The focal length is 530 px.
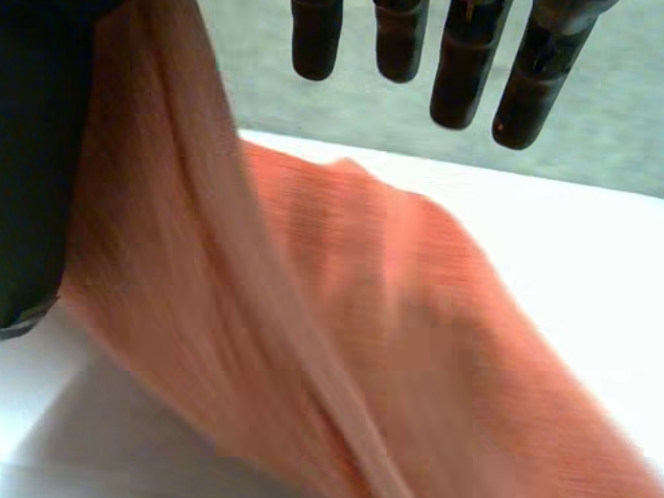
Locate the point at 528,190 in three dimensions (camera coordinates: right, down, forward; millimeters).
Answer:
(193, -57, 534)

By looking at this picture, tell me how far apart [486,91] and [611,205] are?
18.1cm

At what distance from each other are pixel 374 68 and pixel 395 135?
79mm

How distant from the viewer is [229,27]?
58.6cm

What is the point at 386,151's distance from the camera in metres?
0.625

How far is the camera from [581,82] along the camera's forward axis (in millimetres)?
595

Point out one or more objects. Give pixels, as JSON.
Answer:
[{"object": "towel", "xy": [382, 305]}]

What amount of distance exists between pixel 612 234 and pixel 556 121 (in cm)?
25.1

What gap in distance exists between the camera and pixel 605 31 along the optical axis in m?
0.577

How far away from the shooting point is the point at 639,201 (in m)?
0.582

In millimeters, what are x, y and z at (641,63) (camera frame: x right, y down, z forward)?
(331, -198, 587)

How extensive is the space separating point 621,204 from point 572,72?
0.516 ft

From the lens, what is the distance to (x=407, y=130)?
2.028ft

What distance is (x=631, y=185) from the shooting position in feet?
2.072

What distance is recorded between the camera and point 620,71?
0.590m
